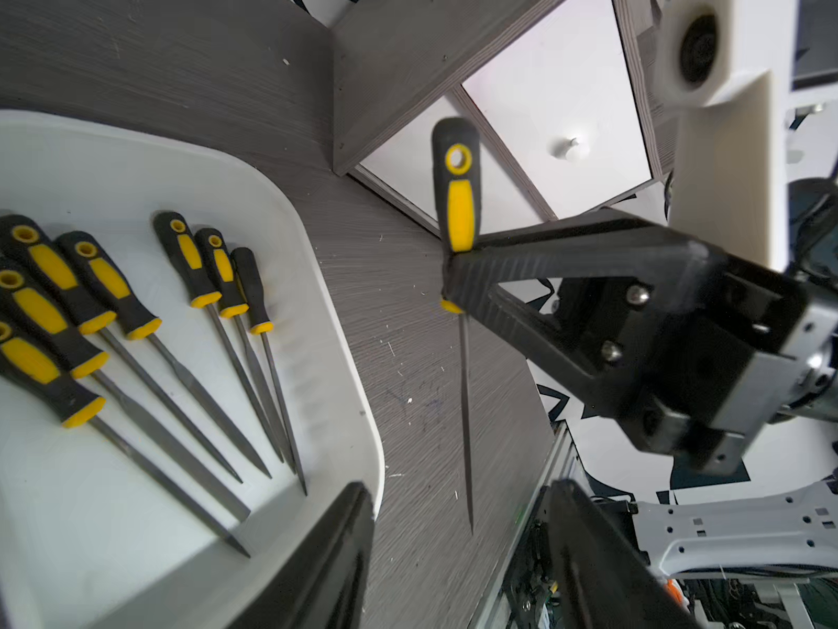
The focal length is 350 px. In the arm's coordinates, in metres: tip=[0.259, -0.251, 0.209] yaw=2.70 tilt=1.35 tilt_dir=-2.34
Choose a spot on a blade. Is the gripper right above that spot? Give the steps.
Blade: at (95, 422)
Going straight down, the gripper lands at: (155, 560)
Offset right in the image ≈ -0.054 m
Offset up in the image ≈ 0.049 m
Image right, in the arm's axes = (cos(yaw), sin(yaw)) = (cos(2.70), sin(2.70)) = (-0.904, 0.427)
Image up, in the arm's axes = (-sin(yaw), cos(yaw)) = (-0.427, -0.904)
Move = offset right × image right + offset up × image up = -0.054 × (-0.904, 0.427) + 0.049 × (-0.427, -0.904) = (0.028, -0.067) m
Goal = tip + move = (0.259, -0.251) + (0.028, -0.067) = (0.287, -0.318) m
Distance to move = √(0.028² + (-0.067)²) = 0.073 m
Lined up (within 0.02 m)? 0.073 ≥ 0.02, so no
